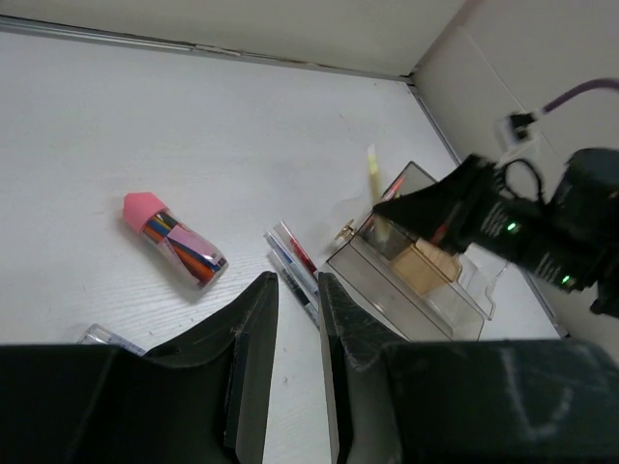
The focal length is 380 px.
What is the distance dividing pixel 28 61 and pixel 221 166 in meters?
0.263

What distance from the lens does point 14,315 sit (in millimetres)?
338

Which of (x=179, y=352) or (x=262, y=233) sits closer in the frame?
(x=179, y=352)

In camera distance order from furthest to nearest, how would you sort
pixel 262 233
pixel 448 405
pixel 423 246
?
pixel 423 246 → pixel 262 233 → pixel 448 405

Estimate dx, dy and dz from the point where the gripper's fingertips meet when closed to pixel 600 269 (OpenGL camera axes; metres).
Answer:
(0.243, -0.010, -0.158)

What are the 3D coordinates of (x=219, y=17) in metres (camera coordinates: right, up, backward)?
(-0.150, 0.353, -0.602)

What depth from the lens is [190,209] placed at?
47.1cm

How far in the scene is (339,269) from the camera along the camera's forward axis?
53.5 centimetres

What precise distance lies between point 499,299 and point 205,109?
591mm

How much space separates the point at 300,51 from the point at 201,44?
0.640 feet

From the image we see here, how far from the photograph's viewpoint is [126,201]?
40.2 cm

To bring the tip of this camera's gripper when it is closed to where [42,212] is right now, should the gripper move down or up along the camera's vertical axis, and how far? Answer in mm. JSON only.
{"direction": "up", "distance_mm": 43}

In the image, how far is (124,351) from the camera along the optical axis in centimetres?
3.6

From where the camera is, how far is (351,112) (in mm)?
733

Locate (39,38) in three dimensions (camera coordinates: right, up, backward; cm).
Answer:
(-35.4, 25.9, -48.6)

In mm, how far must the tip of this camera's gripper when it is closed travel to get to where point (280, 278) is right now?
340

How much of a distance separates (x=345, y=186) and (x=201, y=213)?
25.0 centimetres

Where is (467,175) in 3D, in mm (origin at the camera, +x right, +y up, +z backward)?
(151, 60, -365)

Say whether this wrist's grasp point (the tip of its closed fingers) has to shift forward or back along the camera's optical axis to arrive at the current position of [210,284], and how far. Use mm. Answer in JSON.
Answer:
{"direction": "forward", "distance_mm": 277}

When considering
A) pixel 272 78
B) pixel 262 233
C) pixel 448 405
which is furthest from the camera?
pixel 272 78

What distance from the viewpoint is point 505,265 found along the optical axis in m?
0.728

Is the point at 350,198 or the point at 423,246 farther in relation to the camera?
the point at 350,198

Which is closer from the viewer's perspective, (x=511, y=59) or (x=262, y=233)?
(x=262, y=233)

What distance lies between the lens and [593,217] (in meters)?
0.282

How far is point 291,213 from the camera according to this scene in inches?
21.40

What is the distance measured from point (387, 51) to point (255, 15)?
33.3 cm

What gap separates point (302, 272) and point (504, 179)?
0.263m
